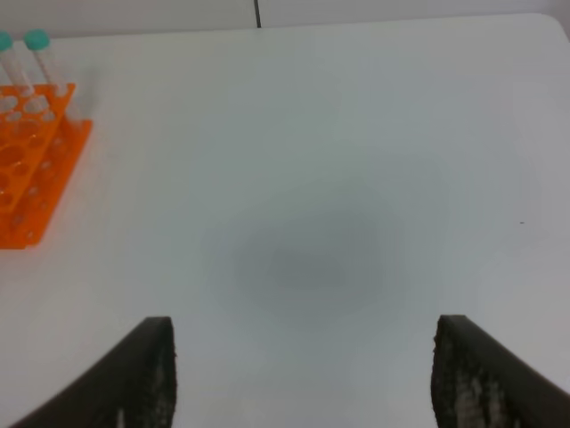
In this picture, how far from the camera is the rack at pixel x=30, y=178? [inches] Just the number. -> 18.1
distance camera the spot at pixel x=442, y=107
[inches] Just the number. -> 22.3
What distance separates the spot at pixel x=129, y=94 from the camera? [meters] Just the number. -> 0.611
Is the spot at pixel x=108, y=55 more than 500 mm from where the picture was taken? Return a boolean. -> True
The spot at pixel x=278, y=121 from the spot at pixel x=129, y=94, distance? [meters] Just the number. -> 0.177
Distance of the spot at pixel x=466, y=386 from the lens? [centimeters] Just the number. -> 10.8
